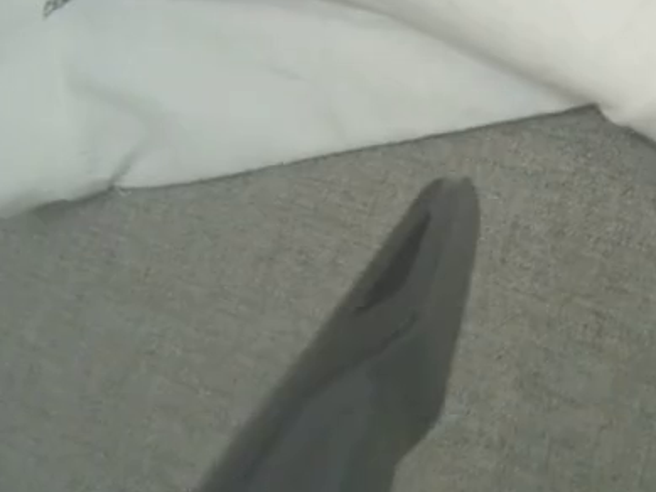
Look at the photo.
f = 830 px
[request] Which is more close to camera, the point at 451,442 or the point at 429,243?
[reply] the point at 429,243
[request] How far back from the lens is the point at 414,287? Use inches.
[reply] 3.6 inches
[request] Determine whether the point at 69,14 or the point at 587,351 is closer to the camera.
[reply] the point at 587,351
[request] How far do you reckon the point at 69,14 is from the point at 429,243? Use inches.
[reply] 6.1 inches
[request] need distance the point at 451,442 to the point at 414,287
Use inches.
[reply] 2.4 inches
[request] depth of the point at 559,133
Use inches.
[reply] 5.7 inches
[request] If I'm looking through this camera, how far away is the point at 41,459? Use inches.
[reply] 7.8 inches
